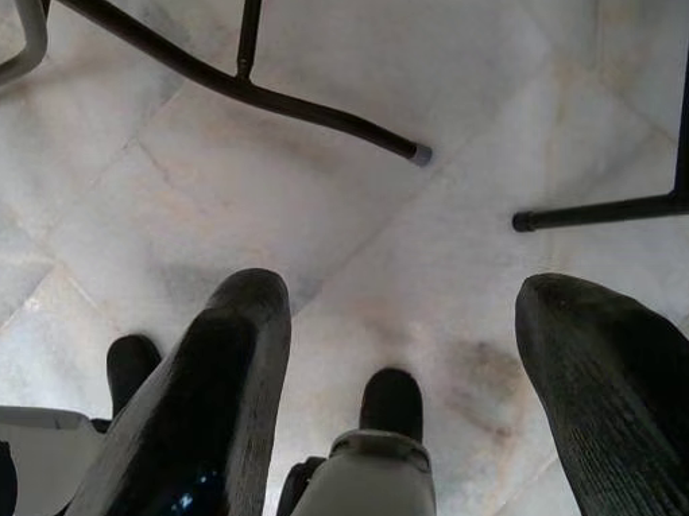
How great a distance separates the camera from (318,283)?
0.666 meters

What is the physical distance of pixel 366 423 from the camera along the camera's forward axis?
0.609 m

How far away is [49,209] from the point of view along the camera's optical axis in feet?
2.308

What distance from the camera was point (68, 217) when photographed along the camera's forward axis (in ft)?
2.295

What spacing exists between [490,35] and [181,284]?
499mm

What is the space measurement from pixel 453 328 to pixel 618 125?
31.4 centimetres

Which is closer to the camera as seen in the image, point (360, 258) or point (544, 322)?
point (544, 322)

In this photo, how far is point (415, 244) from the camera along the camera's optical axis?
662 mm

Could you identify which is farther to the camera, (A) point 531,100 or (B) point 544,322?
(A) point 531,100

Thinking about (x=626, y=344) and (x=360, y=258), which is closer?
(x=626, y=344)

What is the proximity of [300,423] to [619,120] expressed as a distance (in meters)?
0.529

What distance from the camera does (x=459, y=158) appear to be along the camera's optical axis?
2.200ft

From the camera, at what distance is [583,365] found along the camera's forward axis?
77 millimetres

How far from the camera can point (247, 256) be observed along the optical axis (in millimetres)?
674

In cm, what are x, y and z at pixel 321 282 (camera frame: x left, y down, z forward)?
(2.9, 3.0, 66.5)

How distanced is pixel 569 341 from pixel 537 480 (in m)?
0.622

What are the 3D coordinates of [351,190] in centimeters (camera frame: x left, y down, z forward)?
(-0.8, -8.3, 67.5)

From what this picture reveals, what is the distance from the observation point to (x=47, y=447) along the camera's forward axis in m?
0.393

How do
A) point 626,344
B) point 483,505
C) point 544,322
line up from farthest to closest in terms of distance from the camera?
point 483,505 > point 544,322 > point 626,344

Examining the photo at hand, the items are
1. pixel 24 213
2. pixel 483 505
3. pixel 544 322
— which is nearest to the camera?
pixel 544 322

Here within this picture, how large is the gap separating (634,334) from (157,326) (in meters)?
0.665

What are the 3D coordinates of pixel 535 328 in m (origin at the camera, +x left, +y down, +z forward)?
(-0.033, 0.012, 0.096)

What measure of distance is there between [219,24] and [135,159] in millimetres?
212
